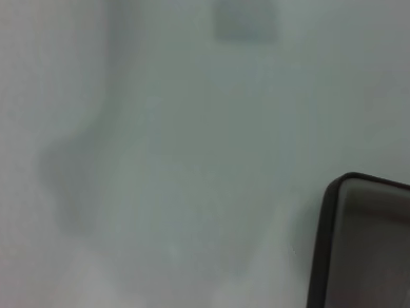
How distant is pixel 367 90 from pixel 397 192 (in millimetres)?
47

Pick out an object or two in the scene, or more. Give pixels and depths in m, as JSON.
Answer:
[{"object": "case", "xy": [361, 242], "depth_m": 0.245}]

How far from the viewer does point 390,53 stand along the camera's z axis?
272 mm

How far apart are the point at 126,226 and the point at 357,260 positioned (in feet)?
0.29

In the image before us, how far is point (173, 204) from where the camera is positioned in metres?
0.24

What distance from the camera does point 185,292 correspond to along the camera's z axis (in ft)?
0.78

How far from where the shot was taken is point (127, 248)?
0.783ft

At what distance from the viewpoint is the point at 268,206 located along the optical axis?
0.819ft

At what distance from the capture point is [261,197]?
250 millimetres

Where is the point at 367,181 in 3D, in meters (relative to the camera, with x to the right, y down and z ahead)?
(0.063, 0.010, 0.246)

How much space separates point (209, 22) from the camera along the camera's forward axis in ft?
0.86

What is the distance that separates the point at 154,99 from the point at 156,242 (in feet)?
0.18

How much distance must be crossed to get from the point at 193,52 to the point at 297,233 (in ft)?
0.28

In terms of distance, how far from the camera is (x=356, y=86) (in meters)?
0.27

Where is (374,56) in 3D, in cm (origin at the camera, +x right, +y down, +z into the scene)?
(7.3, -4.2, 27.0)
